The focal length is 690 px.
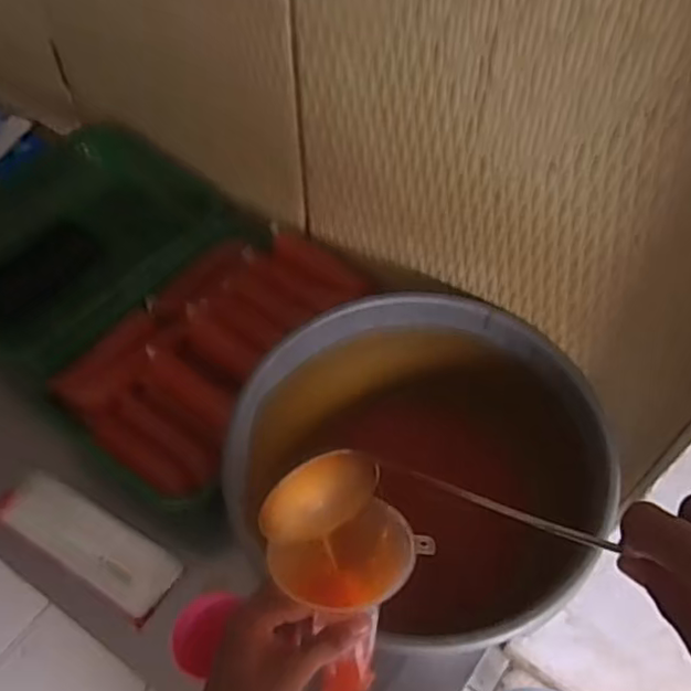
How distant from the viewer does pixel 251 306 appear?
0.868 m

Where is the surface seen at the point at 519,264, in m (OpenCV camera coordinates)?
(0.177, -0.081, 0.700)

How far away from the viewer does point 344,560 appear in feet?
1.570

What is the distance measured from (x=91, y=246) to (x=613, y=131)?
0.776 metres

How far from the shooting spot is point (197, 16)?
3.647 ft

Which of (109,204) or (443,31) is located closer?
(443,31)

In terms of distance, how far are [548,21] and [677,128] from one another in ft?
0.399

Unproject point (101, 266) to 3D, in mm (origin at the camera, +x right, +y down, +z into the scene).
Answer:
(-345, -109, 1028)

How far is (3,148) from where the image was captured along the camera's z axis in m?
1.137

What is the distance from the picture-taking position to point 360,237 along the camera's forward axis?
84.2 centimetres

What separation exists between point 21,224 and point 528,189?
2.505ft

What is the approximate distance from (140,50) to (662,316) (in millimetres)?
901

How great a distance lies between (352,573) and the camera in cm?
47.8

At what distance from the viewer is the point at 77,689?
139.6 cm

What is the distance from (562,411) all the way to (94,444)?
53.1cm

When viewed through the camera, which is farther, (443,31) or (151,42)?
(151,42)

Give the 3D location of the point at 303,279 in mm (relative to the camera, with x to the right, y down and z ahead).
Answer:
(-51, -79, 869)

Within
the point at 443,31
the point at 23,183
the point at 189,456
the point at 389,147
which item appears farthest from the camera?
the point at 23,183

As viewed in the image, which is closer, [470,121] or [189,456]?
[470,121]

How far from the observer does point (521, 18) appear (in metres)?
0.529

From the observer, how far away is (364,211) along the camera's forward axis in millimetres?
808

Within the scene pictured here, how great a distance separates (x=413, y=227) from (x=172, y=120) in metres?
0.608

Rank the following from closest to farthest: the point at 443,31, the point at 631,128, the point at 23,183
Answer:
1. the point at 631,128
2. the point at 443,31
3. the point at 23,183
